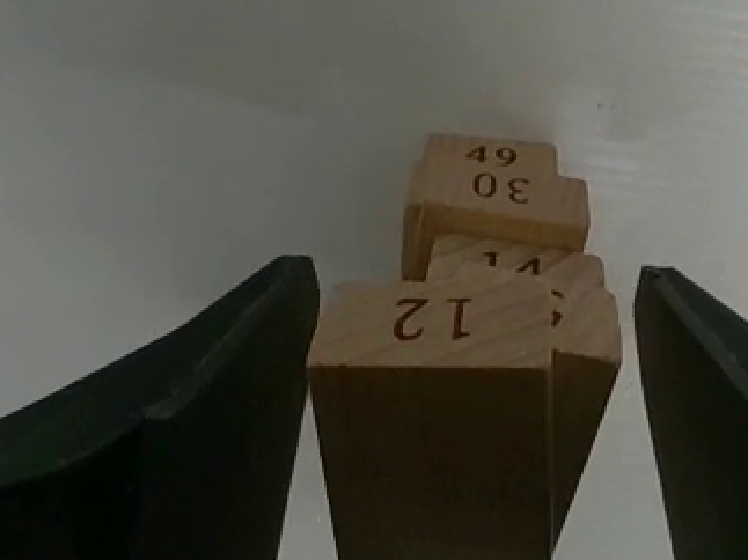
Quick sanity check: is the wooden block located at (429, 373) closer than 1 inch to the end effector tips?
No.
